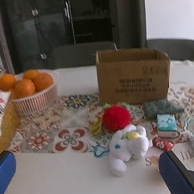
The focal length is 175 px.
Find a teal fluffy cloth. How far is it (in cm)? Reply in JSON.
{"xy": [160, 108], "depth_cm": 49.6}
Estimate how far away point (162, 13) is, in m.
1.435
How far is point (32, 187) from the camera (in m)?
0.350
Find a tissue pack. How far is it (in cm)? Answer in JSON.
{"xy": [166, 122], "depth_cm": 43.7}
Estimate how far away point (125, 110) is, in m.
0.468
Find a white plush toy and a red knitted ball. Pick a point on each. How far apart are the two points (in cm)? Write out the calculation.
White plush toy: pixel (127, 148), depth: about 36.5 cm
Red knitted ball: pixel (116, 118), depth: about 44.4 cm
Gap in the image plane: about 6.0 cm
Depth gap = 44.4 - 36.5 = 7.9 cm
Straight-line distance = sqrt(gap in the image plane^2 + depth gap^2) = sqrt(6.0^2 + 7.9^2) = 9.9 cm
